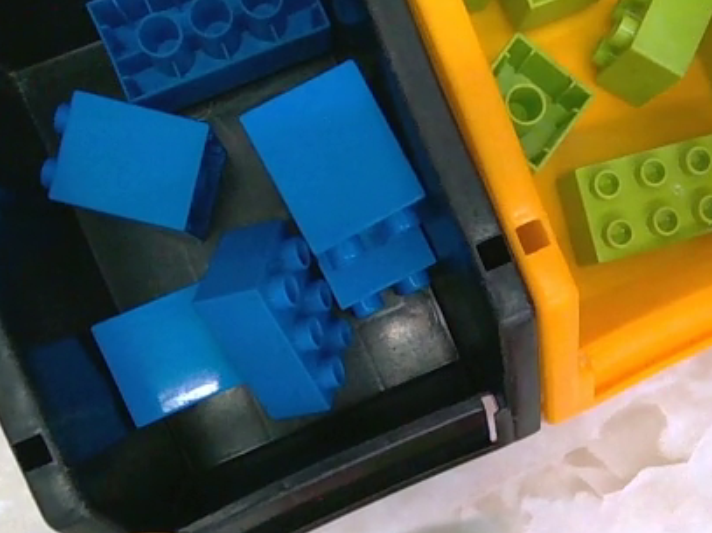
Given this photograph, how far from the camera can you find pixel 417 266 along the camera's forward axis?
0.20 metres

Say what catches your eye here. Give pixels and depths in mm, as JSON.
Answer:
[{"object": "black bin", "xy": [308, 484], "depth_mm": 188}]

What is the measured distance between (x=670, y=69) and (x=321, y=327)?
0.13 metres

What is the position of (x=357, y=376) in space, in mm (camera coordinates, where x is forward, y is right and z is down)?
(230, 1, 37)

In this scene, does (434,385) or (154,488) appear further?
(434,385)

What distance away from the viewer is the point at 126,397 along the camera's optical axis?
0.646ft

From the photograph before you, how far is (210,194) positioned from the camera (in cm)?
22.2

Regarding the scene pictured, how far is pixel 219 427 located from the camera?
0.750 ft

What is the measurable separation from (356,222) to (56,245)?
0.302 ft

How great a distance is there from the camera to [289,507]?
0.623ft

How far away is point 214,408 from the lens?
0.23m

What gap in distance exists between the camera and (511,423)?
0.19 meters

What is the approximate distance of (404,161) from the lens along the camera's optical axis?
0.17 meters

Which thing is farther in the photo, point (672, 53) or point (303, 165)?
point (672, 53)

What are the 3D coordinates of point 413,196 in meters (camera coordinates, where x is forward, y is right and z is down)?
(0.170, 0.014, -0.017)

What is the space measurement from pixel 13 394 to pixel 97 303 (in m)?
0.06

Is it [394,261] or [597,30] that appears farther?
[597,30]

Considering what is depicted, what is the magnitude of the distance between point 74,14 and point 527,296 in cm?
15.9
